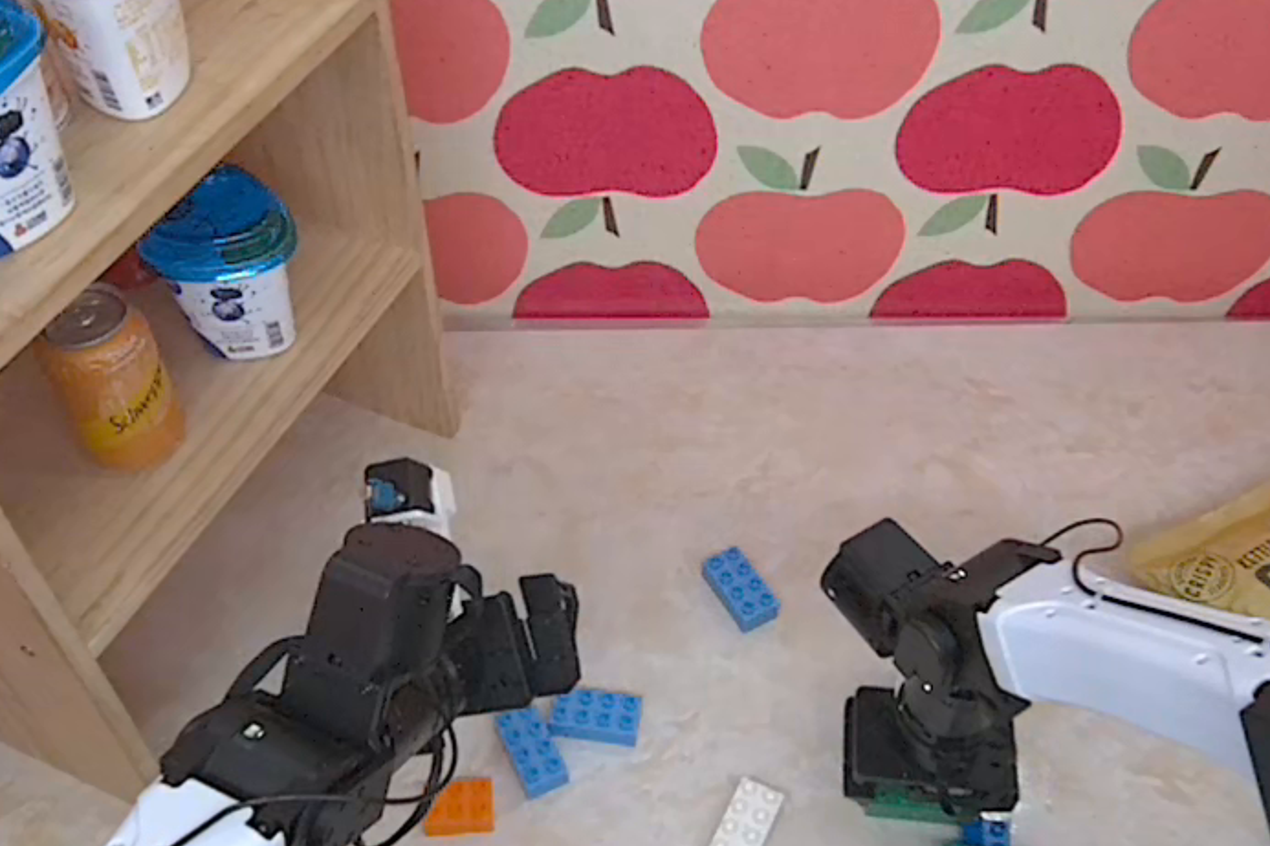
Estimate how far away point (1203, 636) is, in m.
0.59
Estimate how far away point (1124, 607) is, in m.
0.64
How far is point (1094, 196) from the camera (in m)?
1.18
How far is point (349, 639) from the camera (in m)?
0.62
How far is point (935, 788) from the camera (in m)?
0.83
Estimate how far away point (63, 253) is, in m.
0.67
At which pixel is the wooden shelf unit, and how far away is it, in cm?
(54, 467), 85.8 cm
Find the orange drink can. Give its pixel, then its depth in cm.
(116, 385), 79.9 cm
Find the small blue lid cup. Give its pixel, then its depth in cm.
(224, 246), 84.9 cm
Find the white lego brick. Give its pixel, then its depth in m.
(741, 841), 0.904 m
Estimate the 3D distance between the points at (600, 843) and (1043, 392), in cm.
57.0
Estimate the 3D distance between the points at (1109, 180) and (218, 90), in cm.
75.9
